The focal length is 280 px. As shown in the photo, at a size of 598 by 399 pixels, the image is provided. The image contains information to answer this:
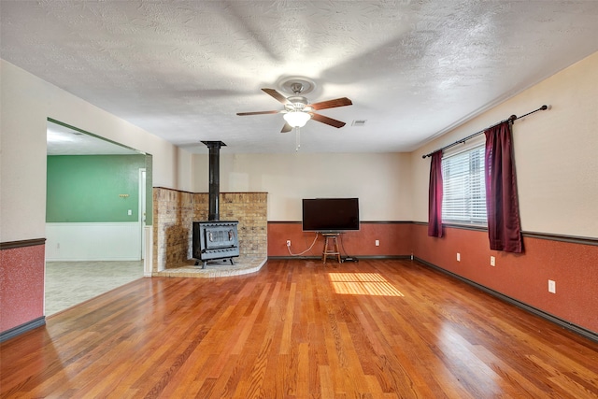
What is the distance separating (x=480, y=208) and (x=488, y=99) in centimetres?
149

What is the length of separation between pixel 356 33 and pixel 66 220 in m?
7.04

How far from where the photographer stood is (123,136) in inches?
153

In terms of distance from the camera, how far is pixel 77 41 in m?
2.07

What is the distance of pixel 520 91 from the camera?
118 inches

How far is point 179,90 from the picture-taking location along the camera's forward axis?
2.93m

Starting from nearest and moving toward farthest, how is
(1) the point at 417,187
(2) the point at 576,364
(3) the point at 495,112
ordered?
(2) the point at 576,364
(3) the point at 495,112
(1) the point at 417,187

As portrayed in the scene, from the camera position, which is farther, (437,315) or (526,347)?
(437,315)

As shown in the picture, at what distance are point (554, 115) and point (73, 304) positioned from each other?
18.3ft

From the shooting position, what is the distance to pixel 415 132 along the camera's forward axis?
4.57 metres

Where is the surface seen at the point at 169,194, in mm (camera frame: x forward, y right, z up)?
(5145, -2416, 87)

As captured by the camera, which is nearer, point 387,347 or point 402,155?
point 387,347

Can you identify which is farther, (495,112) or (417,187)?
(417,187)

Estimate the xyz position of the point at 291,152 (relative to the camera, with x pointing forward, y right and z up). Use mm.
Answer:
(6188, -178, 1049)

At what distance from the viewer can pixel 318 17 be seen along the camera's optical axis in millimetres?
1830

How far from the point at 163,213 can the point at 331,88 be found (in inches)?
145

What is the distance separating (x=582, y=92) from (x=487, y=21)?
131cm

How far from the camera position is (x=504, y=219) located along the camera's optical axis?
3205 mm

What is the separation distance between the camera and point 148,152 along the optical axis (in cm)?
451

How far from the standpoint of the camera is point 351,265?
5527mm

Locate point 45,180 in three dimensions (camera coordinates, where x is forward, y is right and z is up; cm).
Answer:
(279, -257, 19)

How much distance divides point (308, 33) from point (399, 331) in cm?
259

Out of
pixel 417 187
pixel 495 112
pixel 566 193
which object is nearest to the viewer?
pixel 566 193
